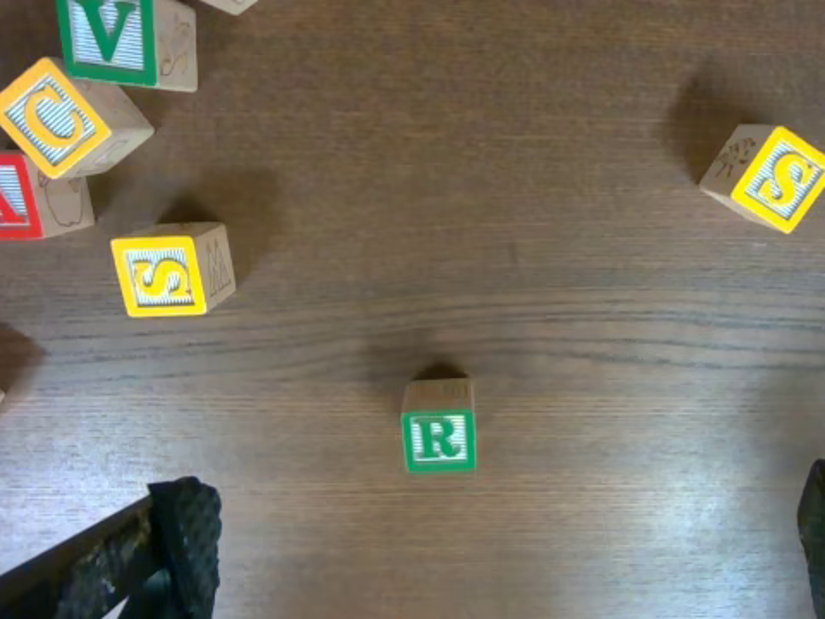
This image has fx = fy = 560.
[request] Suppose the red-faced cube @ (12,205) and a cup placed at the exact middle of the image trade positions. Which way does the cup travel, left or right?
[reply] left
[request] Tap the small cube @ (172,258) on its left side, camera view. Does the small cube @ (172,258) end up closer or farther, relative to the red-faced cube @ (12,205)?
[reply] farther
